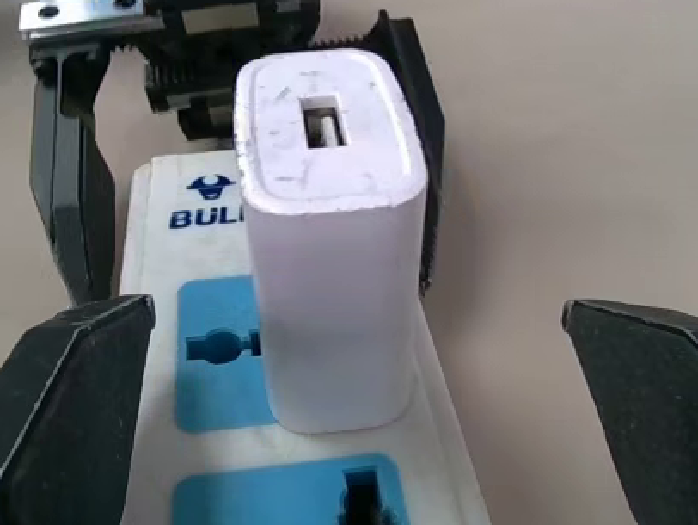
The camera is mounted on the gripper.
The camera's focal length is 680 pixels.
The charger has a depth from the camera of 90 millimeters.
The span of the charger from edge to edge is 23 millimeters.
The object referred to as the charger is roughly 63 millimeters long.
